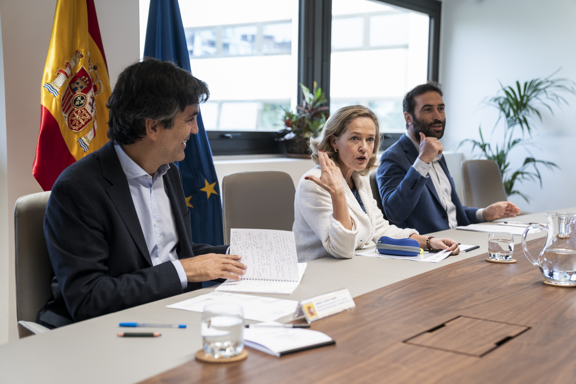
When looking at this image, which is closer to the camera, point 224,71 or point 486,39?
point 224,71

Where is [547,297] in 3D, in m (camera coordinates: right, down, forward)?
(0.65, 0.26, 1.30)

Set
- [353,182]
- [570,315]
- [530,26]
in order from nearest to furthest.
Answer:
[570,315], [353,182], [530,26]

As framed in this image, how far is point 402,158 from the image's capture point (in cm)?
282

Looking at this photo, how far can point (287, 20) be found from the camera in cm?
427

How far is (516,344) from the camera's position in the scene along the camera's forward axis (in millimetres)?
962

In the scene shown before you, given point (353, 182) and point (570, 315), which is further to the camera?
point (353, 182)

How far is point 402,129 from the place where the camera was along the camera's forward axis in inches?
217

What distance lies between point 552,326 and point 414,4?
15.7ft

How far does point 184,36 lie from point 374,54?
8.94ft

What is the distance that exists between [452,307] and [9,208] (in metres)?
2.09

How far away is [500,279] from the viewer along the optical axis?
150cm

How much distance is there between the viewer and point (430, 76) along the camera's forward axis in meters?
5.57

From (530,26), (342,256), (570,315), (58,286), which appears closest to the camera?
(570,315)

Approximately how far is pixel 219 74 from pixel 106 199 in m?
2.55

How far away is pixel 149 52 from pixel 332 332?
2188 mm

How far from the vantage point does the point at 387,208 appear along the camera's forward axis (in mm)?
2680

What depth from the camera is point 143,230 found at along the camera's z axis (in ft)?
5.06

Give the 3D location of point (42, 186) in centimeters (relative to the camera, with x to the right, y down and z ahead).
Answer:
(-108, -2, 228)

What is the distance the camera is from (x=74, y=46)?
235 cm

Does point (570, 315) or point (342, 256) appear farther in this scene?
point (342, 256)

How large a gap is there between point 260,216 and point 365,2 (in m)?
3.33

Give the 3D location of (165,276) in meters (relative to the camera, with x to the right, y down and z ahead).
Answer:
(-0.32, 0.22, 1.35)
